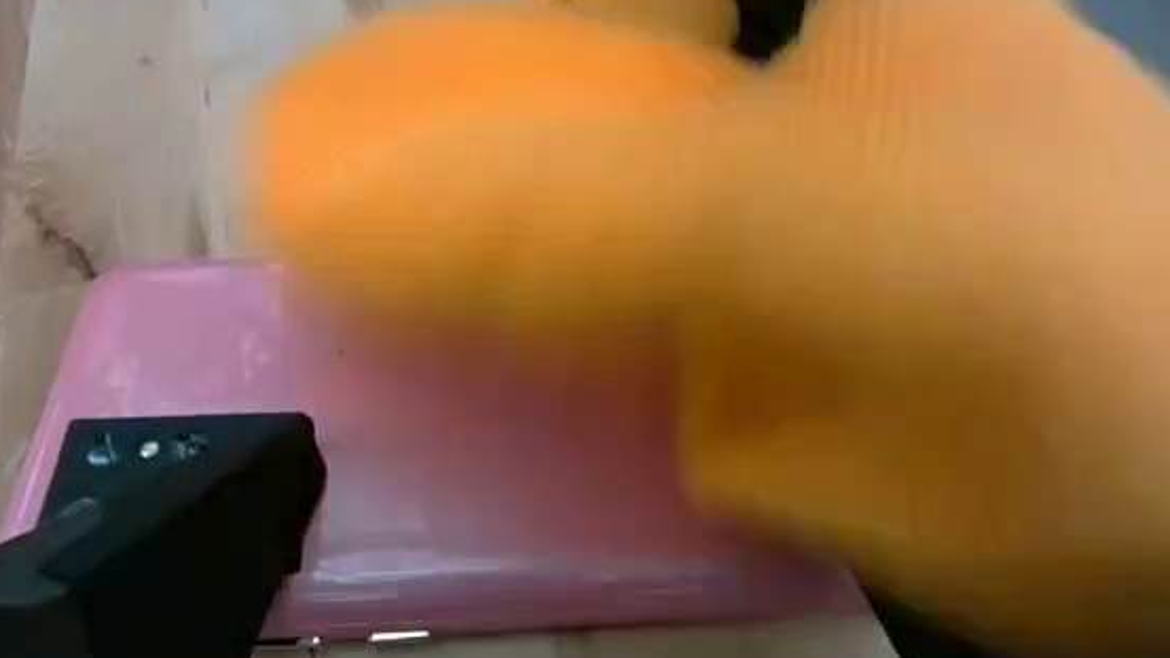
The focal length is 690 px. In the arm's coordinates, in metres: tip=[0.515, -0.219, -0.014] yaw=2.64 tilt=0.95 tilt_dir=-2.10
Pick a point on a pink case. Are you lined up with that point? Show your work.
Pink case: at (506, 523)
Spot straight below the gripper: (568, 450)
Error right in the picture ≈ -0.009 m
Error up in the picture ≈ -0.012 m
Picture right, in the arm's axes = (cos(yaw), sin(yaw)) = (cos(2.64), sin(2.64)) = (-0.877, 0.481)
Picture up, in the arm's axes = (-sin(yaw), cos(yaw)) = (-0.481, -0.877)
Move = error right × picture right + error up × picture up = -0.009 × (-0.877, 0.481) + (-0.012) × (-0.481, -0.877) = (0.014, 0.006) m
New position = tip + move = (0.515, -0.219) + (0.014, 0.006) = (0.529, -0.213) m
Length of the move = √(0.014² + 0.006²) = 0.015 m
Lined up (within 0.02 m)? 0.015 < 0.02, so yes
